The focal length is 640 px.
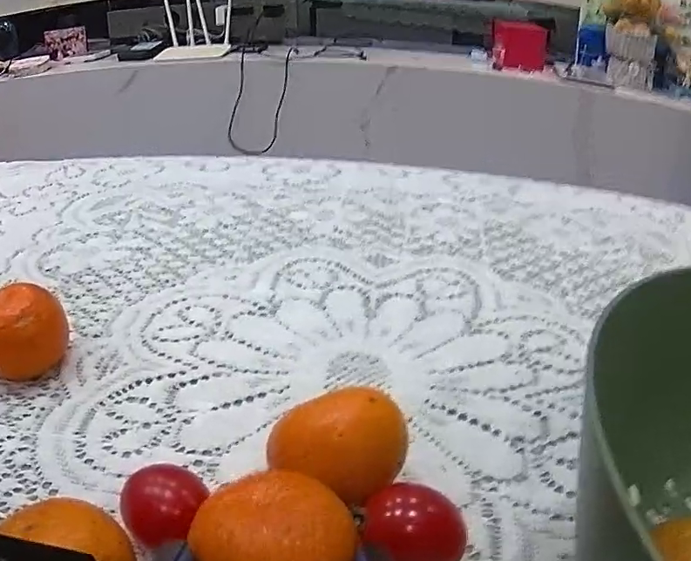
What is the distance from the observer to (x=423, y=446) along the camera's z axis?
0.772 feet

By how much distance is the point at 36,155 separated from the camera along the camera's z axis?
5.956 ft

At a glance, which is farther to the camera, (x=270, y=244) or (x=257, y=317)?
(x=270, y=244)

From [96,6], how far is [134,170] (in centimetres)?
167.8

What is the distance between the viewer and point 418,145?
1657 millimetres

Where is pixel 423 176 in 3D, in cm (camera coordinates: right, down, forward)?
(6.1, -8.1, 49.9)

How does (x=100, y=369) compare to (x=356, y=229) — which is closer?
(x=100, y=369)

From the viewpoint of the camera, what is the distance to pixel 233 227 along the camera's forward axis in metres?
0.406

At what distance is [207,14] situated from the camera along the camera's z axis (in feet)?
5.789

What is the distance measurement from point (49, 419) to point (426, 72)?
1.484 meters

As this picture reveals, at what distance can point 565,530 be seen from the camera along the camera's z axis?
200 mm

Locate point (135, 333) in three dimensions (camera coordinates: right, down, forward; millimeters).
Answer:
(-98, 23, 297)

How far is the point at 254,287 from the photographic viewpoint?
1.113ft

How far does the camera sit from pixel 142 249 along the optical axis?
0.381 m

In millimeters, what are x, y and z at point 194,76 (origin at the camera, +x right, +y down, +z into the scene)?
(-381, -552, 1647)

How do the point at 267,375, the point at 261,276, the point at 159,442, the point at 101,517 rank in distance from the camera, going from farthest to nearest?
the point at 261,276 → the point at 267,375 → the point at 159,442 → the point at 101,517

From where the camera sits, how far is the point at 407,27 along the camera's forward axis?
1.802 meters

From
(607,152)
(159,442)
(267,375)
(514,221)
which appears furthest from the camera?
(607,152)

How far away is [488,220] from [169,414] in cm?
26.2

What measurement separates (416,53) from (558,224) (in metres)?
1.403

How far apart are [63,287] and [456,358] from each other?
0.698ft

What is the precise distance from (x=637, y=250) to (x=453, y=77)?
126.0 centimetres

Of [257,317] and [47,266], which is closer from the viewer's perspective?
[257,317]
